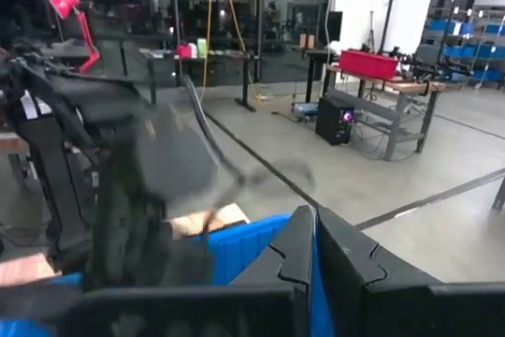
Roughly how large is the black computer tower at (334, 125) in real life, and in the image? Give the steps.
Actual span ≈ 55.0 cm
Opposite edges: (332, 144), (337, 100)
Span in pixels = √((337 - 332)² + (144 - 100)²) = 44 px
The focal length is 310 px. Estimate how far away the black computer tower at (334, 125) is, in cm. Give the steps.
Distance from the camera = focal length × actual span / span in pixels = 310 × 55.0 / 44 = 387.5 cm
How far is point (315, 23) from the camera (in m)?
5.124
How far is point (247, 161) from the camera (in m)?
3.279
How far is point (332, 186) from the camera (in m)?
2.881
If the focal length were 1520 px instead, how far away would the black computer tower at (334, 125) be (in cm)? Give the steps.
Distance from the camera = focal length × actual span / span in pixels = 1520 × 55.0 / 44 = 1900.0 cm
